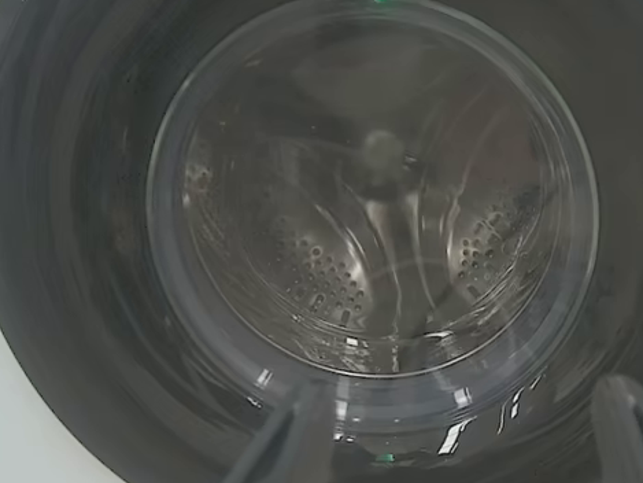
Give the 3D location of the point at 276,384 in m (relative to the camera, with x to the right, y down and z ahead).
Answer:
(-0.033, 0.109, 0.513)

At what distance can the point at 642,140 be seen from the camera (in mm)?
400

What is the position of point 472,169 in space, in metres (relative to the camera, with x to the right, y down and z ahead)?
(0.105, -0.050, 0.468)

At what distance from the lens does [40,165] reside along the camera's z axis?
0.440m

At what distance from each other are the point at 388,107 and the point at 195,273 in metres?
0.182

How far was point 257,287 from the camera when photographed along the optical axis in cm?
52.4

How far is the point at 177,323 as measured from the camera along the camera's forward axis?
499 millimetres

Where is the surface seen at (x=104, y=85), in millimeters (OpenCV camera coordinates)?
(-120, -87, 432)

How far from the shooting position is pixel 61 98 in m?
0.430

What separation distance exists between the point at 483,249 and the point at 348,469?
19.1cm

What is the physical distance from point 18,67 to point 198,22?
0.327 ft

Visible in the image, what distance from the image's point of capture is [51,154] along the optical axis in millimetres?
441

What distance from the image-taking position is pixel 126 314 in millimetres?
473

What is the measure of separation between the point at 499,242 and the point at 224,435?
241 millimetres

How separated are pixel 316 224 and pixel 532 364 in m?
0.193

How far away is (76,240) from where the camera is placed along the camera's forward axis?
1.511 ft

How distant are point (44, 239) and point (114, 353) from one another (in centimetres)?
8.2

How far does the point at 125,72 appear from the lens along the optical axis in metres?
0.431
